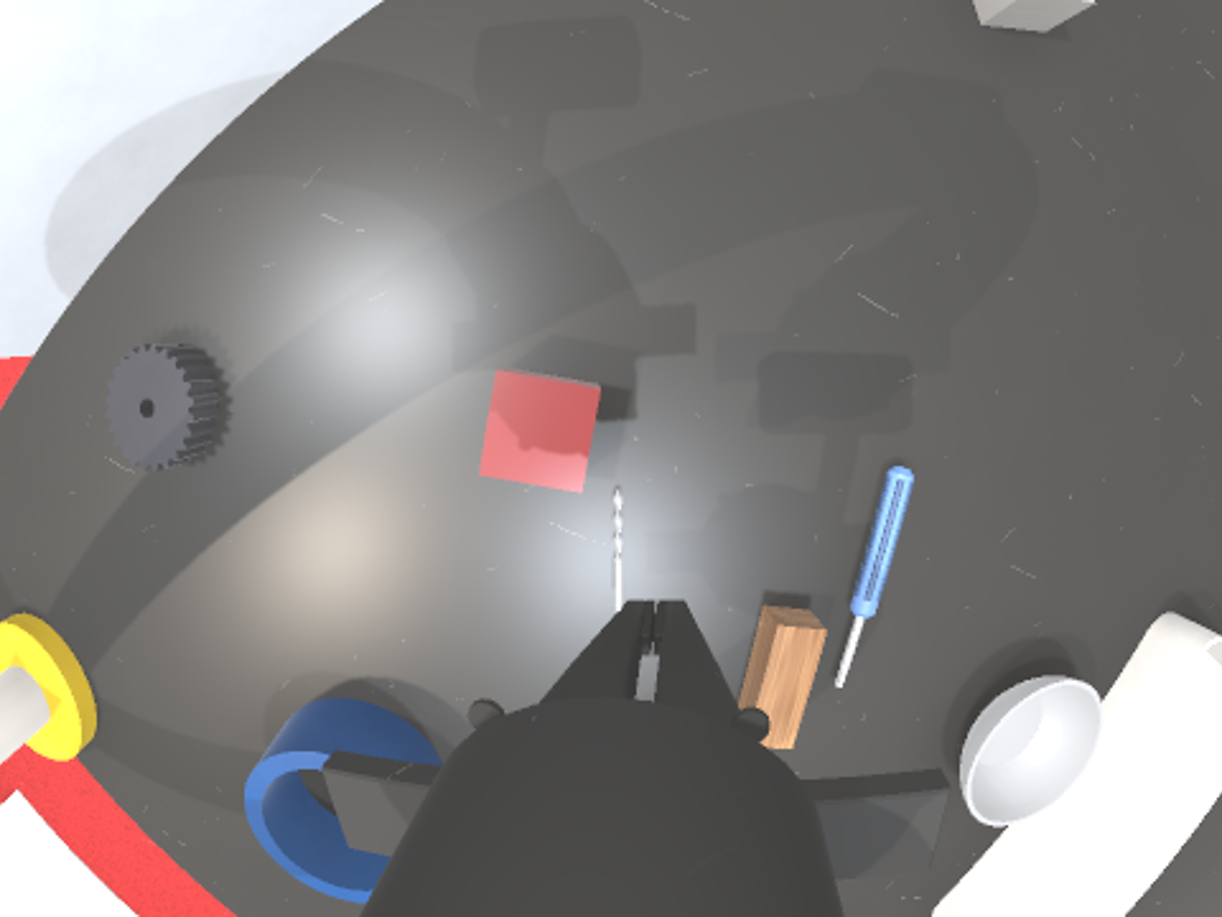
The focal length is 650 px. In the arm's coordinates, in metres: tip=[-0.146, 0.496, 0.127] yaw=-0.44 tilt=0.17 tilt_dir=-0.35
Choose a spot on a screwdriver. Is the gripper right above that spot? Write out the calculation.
Screwdriver: at (877, 556)
Spot straight below the gripper: (627, 508)
Error right in the picture ≈ 0.112 m
Error up in the picture ≈ -0.025 m
Picture right, in the arm's axes = (cos(yaw), sin(yaw)) = (cos(-0.44), sin(-0.44)) = (0.905, -0.426)
Picture up, in the arm's axes = (-sin(yaw), cos(yaw)) = (0.426, 0.905)
Move = error right · picture right + error up · picture up = 0.112 · (0.905, -0.426) + (-0.025) · (0.426, 0.905) = (0.091, -0.070) m
Goal = tip + move = (-0.146, 0.496) + (0.091, -0.070) = (-0.055, 0.426) m
Length of the move = √(0.091² + (-0.070)²) = 0.115 m
Lined up (within 0.02 m)? 0.115 ≥ 0.02, so no
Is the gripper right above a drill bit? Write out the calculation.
Drill bit: at (617, 559)
Spot straight below the gripper: (627, 508)
Error right in the picture ≈ -0.005 m
Error up in the picture ≈ -0.021 m
Picture right, in the arm's axes = (cos(yaw), sin(yaw)) = (cos(-0.44), sin(-0.44)) = (0.905, -0.426)
Picture up, in the arm's axes = (-sin(yaw), cos(yaw)) = (0.426, 0.905)
Move = error right · picture right + error up · picture up = -0.005 · (0.905, -0.426) + (-0.021) · (0.426, 0.905) = (-0.013, -0.017) m
Goal = tip + move = (-0.146, 0.496) + (-0.013, -0.017) = (-0.159, 0.479) m
Length of the move = √((-0.013)² + (-0.017)²) = 0.021 m
Lined up (within 0.02 m)? 0.021 ≥ 0.02, so no
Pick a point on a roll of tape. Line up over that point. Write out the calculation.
Roll of tape: at (301, 813)
Spot straight below the gripper: (627, 508)
Error right in the picture ≈ -0.178 m
Error up in the picture ≈ -0.155 m
Picture right, in the arm's axes = (cos(yaw), sin(yaw)) = (cos(-0.44), sin(-0.44)) = (0.905, -0.426)
Picture up, in the arm's axes = (-sin(yaw), cos(yaw)) = (0.426, 0.905)
Move = error right · picture right + error up · picture up = -0.178 · (0.905, -0.426) + (-0.155) · (0.426, 0.905) = (-0.227, -0.064) m
Goal = tip + move = (-0.146, 0.496) + (-0.227, -0.064) = (-0.373, 0.432) m
Length of the move = √((-0.227)² + (-0.064)²) = 0.236 m
Lined up to begin with (within 0.02 m)? 0.236 ≥ 0.02, so no
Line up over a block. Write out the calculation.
Block: at (782, 671)
Spot straight below the gripper: (627, 508)
Error right in the picture ≈ 0.065 m
Error up in the picture ≈ -0.071 m
Picture right, in the arm's axes = (cos(yaw), sin(yaw)) = (cos(-0.44), sin(-0.44)) = (0.905, -0.426)
Picture up, in the arm's axes = (-sin(yaw), cos(yaw)) = (0.426, 0.905)
Move = error right · picture right + error up · picture up = 0.065 · (0.905, -0.426) + (-0.071) · (0.426, 0.905) = (0.029, -0.092) m
Goal = tip + move = (-0.146, 0.496) + (0.029, -0.092) = (-0.117, 0.404) m
Length of the move = √(0.029² + (-0.092)²) = 0.096 m
Lined up to begin with (within 0.02 m)? 0.096 ≥ 0.02, so no
